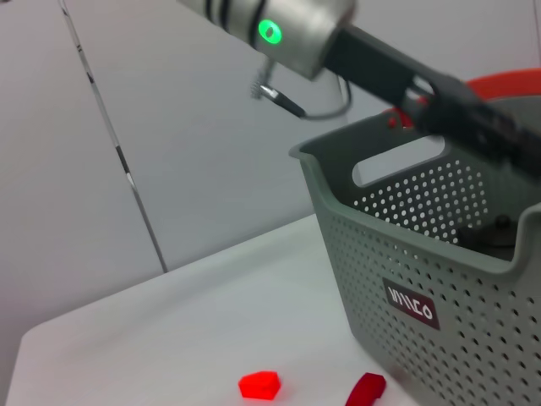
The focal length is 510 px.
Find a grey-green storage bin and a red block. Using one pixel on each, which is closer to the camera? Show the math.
Grey-green storage bin: pixel (467, 348), depth ~ 30.0 cm
Red block: pixel (259, 385), depth ~ 46.5 cm
Compare the depths: 30.0 < 46.5
Closer: grey-green storage bin
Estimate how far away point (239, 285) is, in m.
0.706
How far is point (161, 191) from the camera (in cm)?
83.6
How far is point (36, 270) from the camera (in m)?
0.806
